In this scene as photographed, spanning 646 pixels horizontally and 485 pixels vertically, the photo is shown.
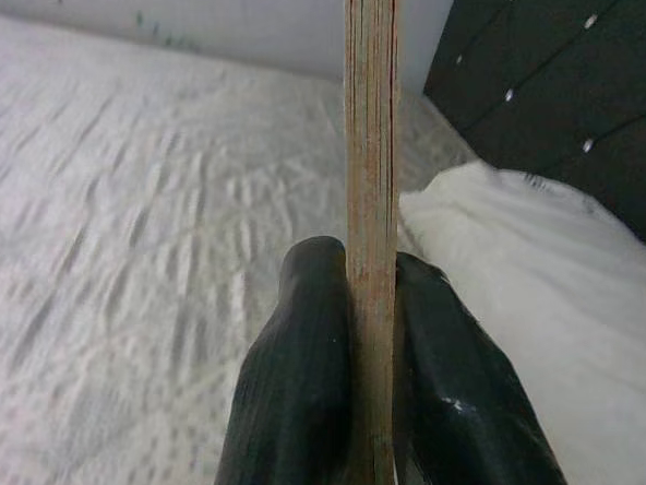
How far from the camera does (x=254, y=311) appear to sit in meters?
0.552

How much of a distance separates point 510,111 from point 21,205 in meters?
0.953

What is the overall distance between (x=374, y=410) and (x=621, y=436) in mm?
404

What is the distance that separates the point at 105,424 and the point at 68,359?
0.084m

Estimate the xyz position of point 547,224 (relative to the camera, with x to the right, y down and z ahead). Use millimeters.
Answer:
(293, -23, 571)

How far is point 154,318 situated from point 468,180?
1.613ft

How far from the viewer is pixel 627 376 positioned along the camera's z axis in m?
0.396

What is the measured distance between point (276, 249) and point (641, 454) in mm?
472

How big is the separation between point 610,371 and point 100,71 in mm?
1109

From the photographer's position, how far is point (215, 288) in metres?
0.567

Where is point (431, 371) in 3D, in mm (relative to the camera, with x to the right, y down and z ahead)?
(15, 18, 61)

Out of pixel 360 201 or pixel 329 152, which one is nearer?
pixel 360 201

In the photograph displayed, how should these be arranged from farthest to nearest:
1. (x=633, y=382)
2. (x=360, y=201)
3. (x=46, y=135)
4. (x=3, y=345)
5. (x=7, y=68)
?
(x=7, y=68), (x=46, y=135), (x=3, y=345), (x=633, y=382), (x=360, y=201)

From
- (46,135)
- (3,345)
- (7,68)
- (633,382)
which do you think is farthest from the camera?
(7,68)

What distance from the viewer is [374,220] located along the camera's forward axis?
76 millimetres

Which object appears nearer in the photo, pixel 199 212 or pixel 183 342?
pixel 183 342

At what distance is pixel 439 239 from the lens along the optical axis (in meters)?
0.639

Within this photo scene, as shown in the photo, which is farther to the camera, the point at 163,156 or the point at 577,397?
the point at 163,156

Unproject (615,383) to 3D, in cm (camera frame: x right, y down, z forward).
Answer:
(26.4, 12.7, 39.4)

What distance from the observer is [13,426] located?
389mm

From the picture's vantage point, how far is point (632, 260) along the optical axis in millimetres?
521

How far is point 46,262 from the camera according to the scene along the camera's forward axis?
1.765 ft

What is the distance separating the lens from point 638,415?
37.4 cm
